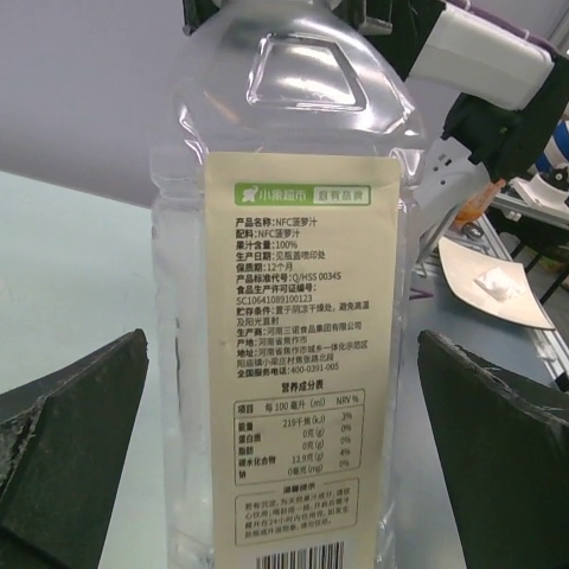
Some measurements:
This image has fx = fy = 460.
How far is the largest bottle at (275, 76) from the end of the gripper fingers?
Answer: 7.9 cm
